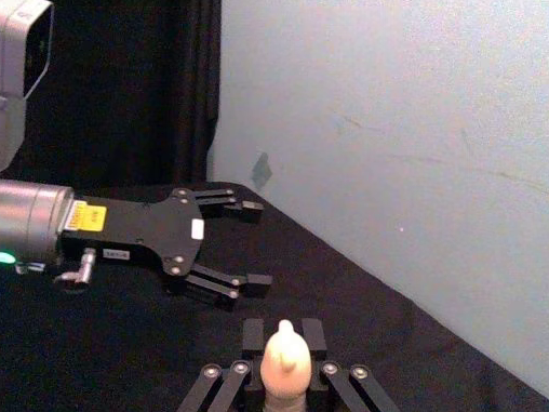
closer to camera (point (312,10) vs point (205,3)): point (312,10)
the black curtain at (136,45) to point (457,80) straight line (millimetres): 637
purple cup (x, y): Purple cup not visible.
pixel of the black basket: Black basket not visible.
